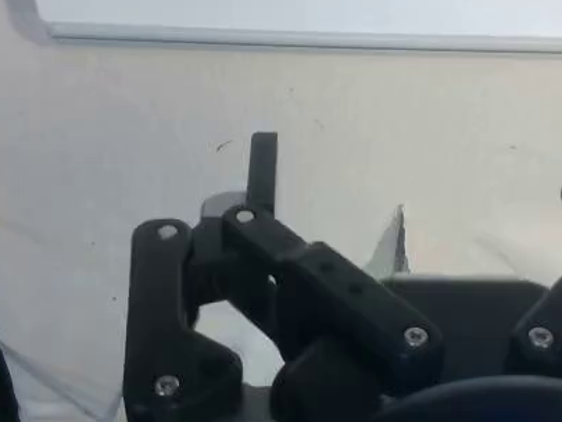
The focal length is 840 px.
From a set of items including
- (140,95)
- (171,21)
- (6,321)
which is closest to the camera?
(171,21)

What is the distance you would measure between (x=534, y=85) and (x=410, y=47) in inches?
3.75

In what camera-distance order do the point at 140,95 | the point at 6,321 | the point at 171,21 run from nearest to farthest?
the point at 171,21, the point at 140,95, the point at 6,321

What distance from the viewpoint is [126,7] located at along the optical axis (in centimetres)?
58.0

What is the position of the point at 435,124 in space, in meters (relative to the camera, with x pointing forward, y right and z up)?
(0.629, 0.115, 0.064)

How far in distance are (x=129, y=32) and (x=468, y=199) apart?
0.29 m

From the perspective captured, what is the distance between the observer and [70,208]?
714mm

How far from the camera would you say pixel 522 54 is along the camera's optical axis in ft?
1.91

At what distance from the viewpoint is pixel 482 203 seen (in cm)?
68.0

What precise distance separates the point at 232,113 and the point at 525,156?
0.23 m

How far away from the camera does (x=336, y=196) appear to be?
0.68 meters

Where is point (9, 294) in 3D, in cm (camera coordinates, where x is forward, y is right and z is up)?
(79.7, -25.2, -7.9)

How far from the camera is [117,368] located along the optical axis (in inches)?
34.01

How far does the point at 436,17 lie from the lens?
56.8 centimetres

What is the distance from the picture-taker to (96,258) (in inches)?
29.71

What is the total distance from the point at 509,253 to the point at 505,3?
23.9 cm

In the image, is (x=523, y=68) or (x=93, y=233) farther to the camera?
(x=93, y=233)

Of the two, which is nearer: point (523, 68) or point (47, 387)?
point (523, 68)

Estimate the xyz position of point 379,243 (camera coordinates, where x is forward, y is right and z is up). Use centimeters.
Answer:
(71.7, 8.4, -2.8)

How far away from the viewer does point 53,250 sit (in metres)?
0.75

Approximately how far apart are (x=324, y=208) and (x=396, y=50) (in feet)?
0.52

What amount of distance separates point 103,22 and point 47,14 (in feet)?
0.12
